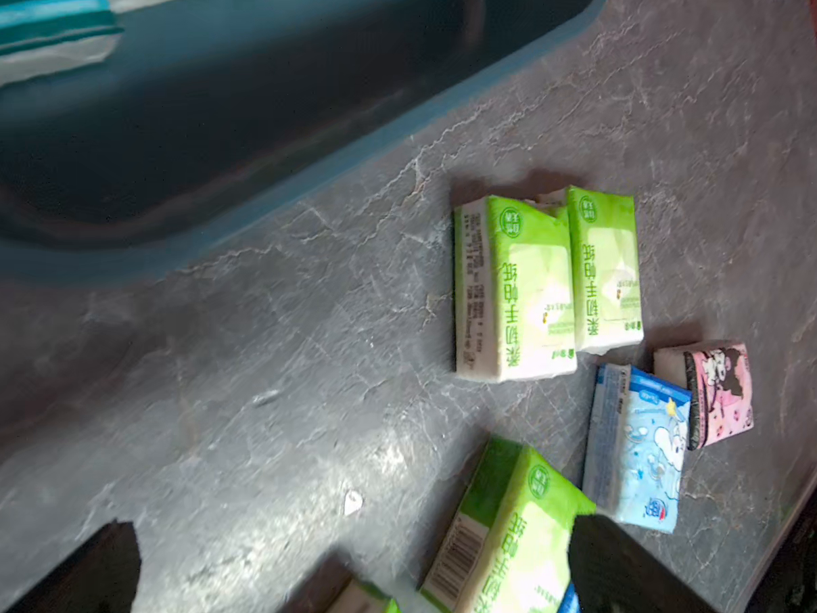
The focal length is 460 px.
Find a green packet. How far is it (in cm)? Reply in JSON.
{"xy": [498, 578], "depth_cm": 17.9}
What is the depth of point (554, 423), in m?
0.241
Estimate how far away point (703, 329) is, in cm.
32.1
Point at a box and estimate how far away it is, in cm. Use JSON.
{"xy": [516, 324], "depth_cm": 18.8}
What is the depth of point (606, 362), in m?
0.265
